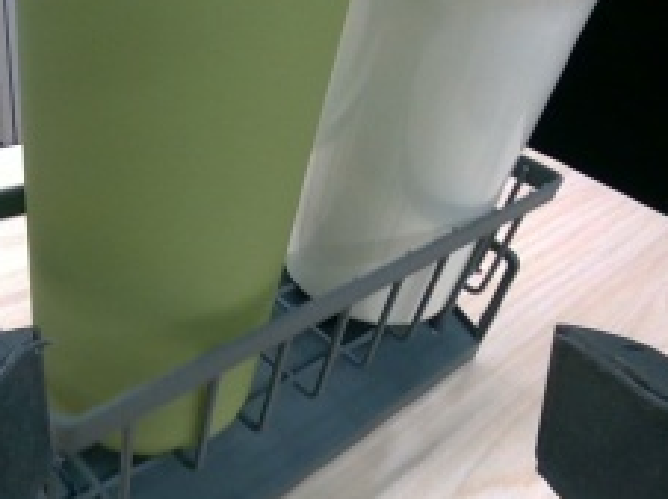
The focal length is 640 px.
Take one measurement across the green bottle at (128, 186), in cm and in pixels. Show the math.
Actual size ≈ 6.2 cm
Opposite edges: (25, 186), (300, 186)
Size in pixels = 300 - 25 = 275 px
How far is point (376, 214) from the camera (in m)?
0.226
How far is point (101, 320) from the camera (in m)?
0.152
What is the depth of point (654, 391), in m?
0.074
